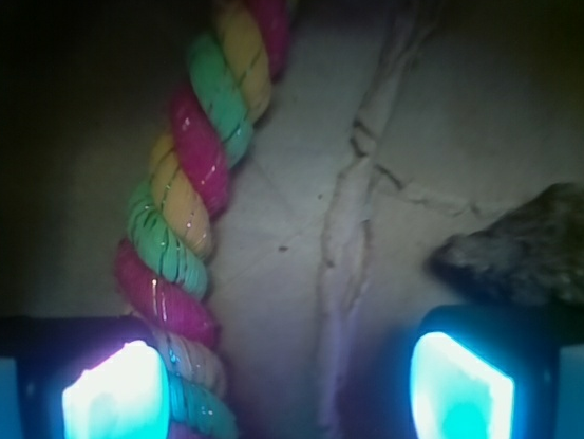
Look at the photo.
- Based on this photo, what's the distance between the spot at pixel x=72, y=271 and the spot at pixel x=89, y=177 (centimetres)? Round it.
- Just about 3 cm.
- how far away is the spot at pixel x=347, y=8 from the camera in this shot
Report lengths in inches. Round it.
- The spot at pixel x=347, y=8 sits about 4 in away.
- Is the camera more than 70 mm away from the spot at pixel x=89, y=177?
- Yes
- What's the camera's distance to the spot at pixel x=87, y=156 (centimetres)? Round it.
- Approximately 10 cm.
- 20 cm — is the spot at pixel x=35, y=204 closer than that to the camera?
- Yes
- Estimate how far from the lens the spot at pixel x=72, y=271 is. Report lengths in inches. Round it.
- 4 in or so.
